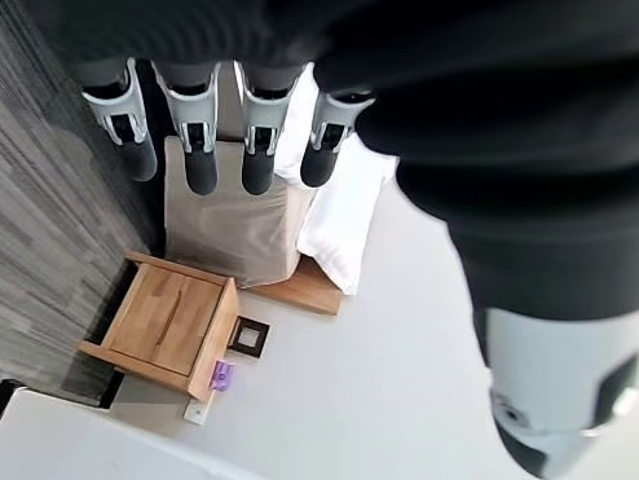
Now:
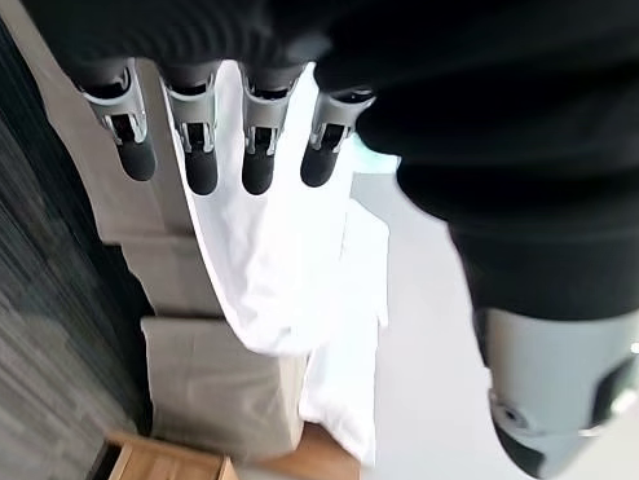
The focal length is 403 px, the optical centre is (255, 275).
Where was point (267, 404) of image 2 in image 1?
[270, 233]
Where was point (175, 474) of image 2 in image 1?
[186, 287]
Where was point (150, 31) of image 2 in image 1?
on the gripper
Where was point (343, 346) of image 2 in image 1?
[343, 193]
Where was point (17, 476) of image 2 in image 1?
[57, 270]
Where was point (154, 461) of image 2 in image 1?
[168, 276]
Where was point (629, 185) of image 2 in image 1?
on the gripper
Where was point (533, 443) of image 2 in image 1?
on the gripper
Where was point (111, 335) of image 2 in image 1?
hidden
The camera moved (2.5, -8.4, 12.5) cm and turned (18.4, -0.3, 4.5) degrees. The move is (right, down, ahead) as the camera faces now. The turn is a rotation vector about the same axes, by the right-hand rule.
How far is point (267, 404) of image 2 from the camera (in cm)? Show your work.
Same point in image 1: (270, 233)
Lens distortion: small
Corrected for the turn = (270, 233) rotated by (-18.4, 0.3, -4.5) degrees = (274, 363)
Shift in y = 363 - 404 = -41 px
Pixels from centre = 363 - 275 = 88 px
Depth = (focal length * move down - pixels from centre * move ahead) / shift = (403 * (-8.4) - 88 * 12.5) / (-41) = (-3385.2 - 1100) / (-41) = -4485.2 / (-41) = 109.4 cm
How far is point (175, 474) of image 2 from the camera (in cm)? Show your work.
Same point in image 1: (186, 287)
Lens distortion: small
Corrected for the turn = (186, 287) rotated by (-18.4, 0.3, -4.5) degrees = (190, 428)
Shift in y = 428 - 474 = -46 px
Pixels from centre = 428 - 275 = 153 px
Depth = (focal length * move down - pixels from centre * move ahead) / shift = (403 * (-8.4) - 153 * 12.5) / (-46) = (-3385.2 - 1912.5) / (-46) = -5297.7 / (-46) = 115.2 cm
